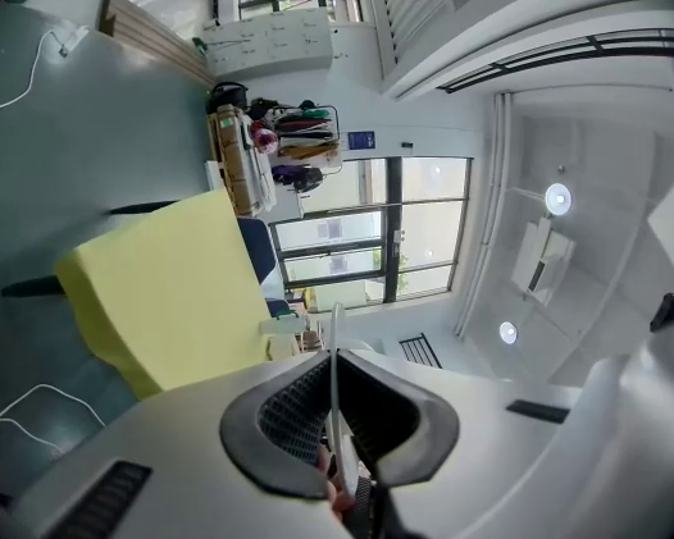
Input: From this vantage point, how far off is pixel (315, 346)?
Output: ~434 centimetres
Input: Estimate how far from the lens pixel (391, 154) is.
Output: ~300 centimetres
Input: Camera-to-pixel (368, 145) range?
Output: ~287 centimetres
